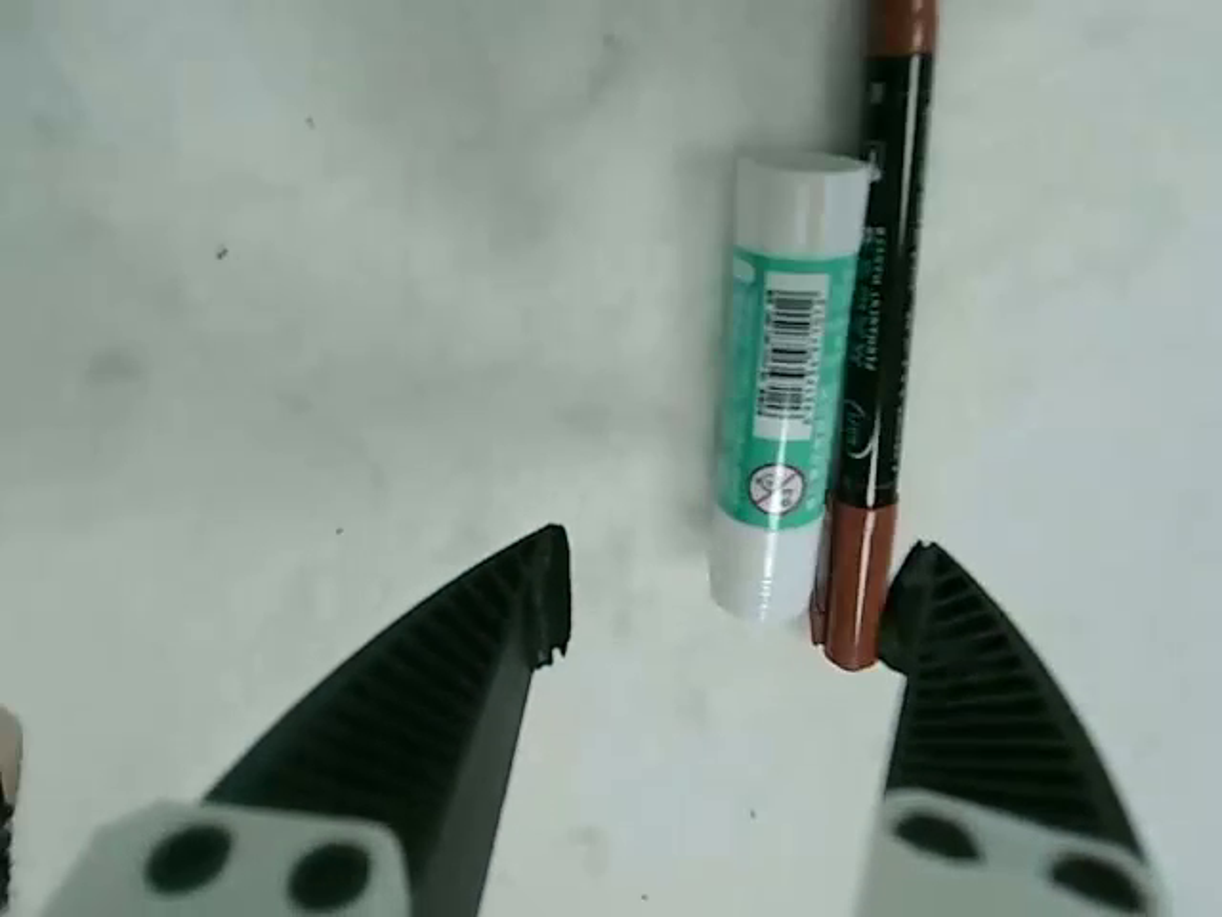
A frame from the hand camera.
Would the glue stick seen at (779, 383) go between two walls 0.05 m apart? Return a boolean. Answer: True
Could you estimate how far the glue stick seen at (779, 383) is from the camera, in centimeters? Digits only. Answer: 16.1
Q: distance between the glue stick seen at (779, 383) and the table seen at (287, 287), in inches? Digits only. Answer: 3.8
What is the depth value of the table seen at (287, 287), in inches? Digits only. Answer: 6.5
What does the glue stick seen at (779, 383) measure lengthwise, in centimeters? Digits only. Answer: 9.2
